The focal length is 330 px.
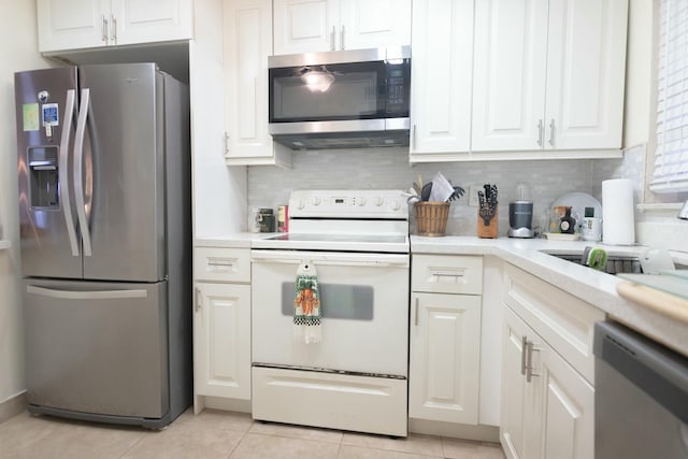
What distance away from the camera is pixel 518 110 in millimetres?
1699

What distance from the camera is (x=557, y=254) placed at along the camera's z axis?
1.34 m

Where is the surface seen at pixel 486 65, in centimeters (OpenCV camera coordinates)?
(74, -85, 171)

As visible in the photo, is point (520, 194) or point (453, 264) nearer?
point (453, 264)

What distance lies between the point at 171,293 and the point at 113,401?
59 centimetres

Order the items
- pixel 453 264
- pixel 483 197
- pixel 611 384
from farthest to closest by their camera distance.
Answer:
pixel 483 197 → pixel 453 264 → pixel 611 384

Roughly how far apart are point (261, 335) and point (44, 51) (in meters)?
1.96

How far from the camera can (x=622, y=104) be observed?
1.59m

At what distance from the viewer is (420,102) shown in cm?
178

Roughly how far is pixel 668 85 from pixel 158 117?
7.17ft

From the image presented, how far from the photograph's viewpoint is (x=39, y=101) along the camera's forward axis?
5.24 feet

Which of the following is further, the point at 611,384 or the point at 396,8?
the point at 396,8

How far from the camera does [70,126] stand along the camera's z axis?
1.55 meters

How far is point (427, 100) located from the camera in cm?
177

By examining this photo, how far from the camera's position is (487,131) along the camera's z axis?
174 cm

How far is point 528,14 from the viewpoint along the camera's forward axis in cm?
165

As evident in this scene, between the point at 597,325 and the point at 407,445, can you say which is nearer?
the point at 597,325

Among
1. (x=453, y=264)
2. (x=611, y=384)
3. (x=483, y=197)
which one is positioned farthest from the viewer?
(x=483, y=197)

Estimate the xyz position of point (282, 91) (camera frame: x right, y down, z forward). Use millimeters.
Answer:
(-343, -764, 1833)

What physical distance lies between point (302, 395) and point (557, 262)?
128 cm

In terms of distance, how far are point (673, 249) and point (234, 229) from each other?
7.10 ft

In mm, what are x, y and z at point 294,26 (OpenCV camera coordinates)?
(-282, -1145, 1860)

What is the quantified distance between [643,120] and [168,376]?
2.54 meters
